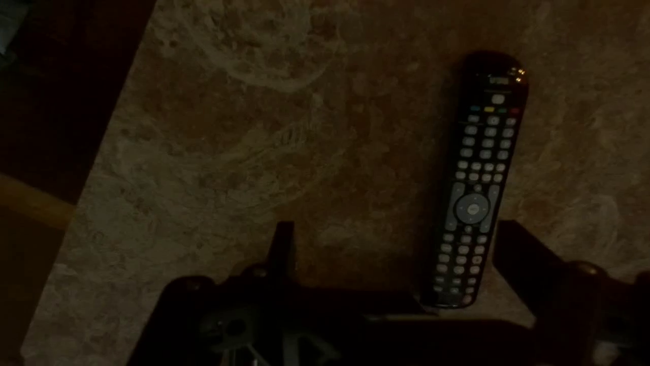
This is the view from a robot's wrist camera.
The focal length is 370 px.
The estimated width of the black remote is 4 centimeters.
Looking through the camera, the black remote is about 25 centimeters away.
The actual length of the black remote is close to 20 centimeters.
